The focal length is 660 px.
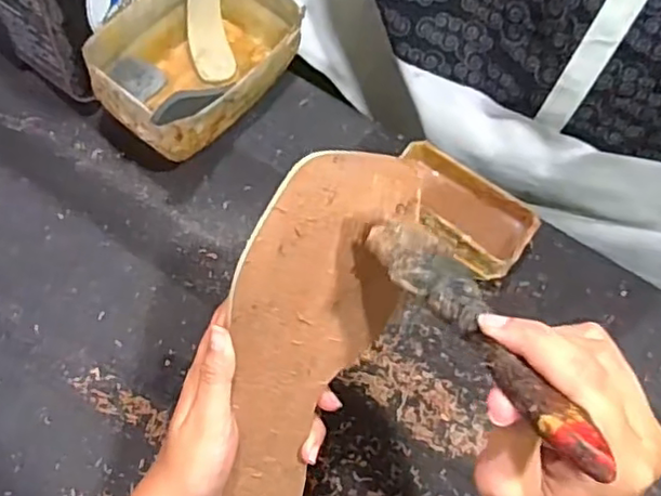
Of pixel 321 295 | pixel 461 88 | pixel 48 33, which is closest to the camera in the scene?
pixel 321 295

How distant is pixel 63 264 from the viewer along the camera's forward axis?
53.2 centimetres

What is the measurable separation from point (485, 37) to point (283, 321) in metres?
0.471

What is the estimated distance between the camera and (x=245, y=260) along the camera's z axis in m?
0.332

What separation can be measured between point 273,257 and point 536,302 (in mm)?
317

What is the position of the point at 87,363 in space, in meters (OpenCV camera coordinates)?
(-0.194, 0.092, 0.501)

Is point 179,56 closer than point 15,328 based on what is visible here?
No

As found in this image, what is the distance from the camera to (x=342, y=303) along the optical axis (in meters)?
0.346

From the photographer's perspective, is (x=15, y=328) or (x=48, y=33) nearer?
(x=15, y=328)

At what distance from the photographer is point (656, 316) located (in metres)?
0.584

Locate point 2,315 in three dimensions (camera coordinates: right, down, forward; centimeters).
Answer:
(-26.8, 5.5, 51.0)

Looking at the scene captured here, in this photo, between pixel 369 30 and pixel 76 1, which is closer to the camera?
pixel 76 1

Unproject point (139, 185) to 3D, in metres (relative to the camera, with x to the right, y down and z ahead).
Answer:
(-0.182, -0.058, 0.615)

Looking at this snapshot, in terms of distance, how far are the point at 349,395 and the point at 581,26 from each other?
385 mm

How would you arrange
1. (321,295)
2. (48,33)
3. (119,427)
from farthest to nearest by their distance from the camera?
1. (48,33)
2. (119,427)
3. (321,295)

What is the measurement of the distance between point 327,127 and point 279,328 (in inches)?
12.64

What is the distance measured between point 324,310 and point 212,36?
0.396m

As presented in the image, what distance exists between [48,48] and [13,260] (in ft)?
0.625

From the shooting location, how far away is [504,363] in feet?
0.811

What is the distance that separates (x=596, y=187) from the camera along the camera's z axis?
31.01 inches

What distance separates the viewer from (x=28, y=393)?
48.1 centimetres

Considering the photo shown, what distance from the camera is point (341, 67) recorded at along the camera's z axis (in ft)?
2.945

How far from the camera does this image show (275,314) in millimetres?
342
